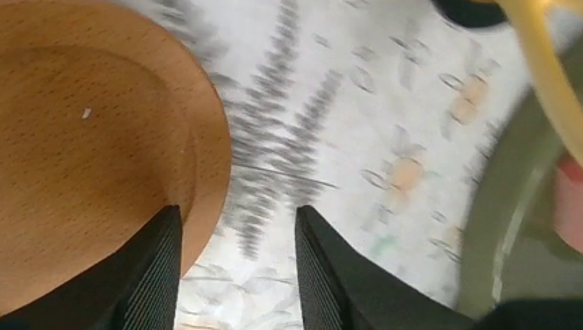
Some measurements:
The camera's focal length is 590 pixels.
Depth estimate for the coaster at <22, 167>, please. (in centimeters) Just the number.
12.7
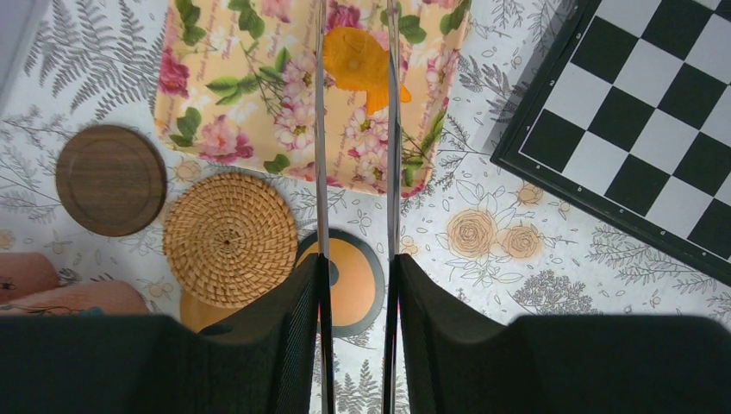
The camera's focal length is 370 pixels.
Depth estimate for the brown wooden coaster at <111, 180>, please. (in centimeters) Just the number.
29.4
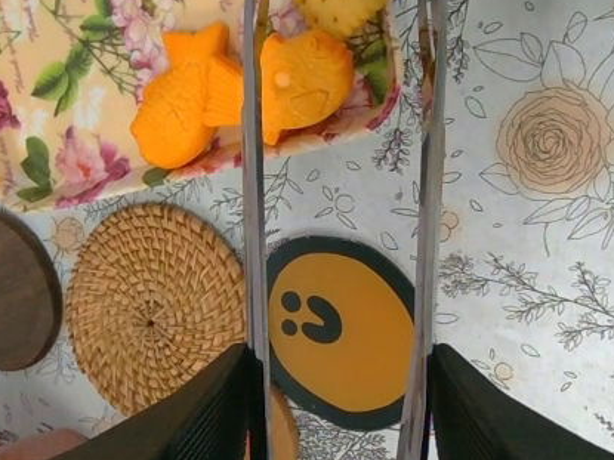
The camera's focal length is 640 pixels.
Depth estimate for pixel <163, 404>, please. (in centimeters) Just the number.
10.4
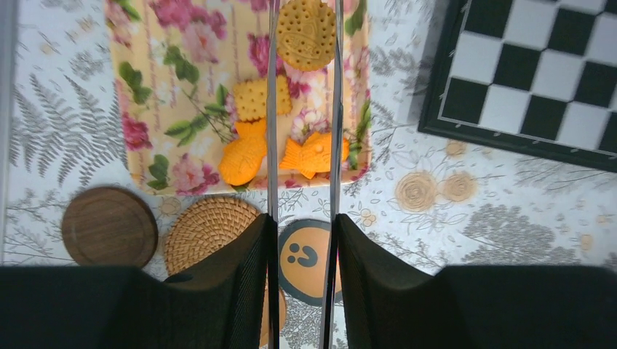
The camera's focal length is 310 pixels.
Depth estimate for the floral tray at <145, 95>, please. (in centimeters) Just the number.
27.5
